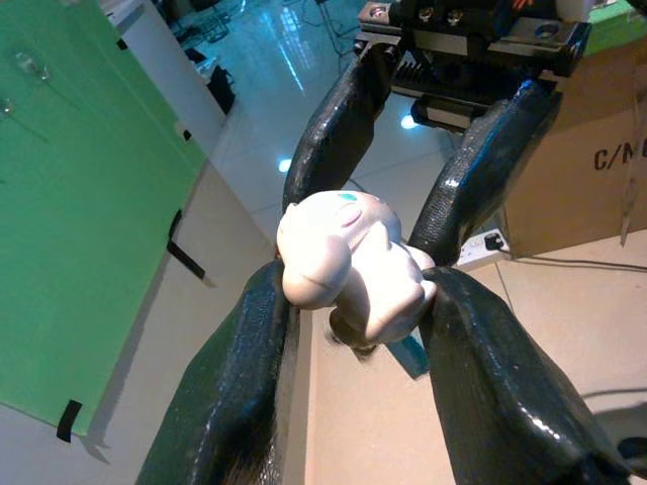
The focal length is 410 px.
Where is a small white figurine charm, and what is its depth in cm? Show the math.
Position in the image: (347, 260)
Opposite edges: (286, 213), (420, 314)
Size in the image = √((420 − 286)² + (314 − 213)²) = 168 px
Real size ≈ 3.6 cm
Distance = focal length × real size ÷ size in the image = 410 × 3.6 ÷ 168 = 8.8 cm
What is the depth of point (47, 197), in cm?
48.4
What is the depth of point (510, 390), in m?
0.060
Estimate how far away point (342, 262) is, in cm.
8.2
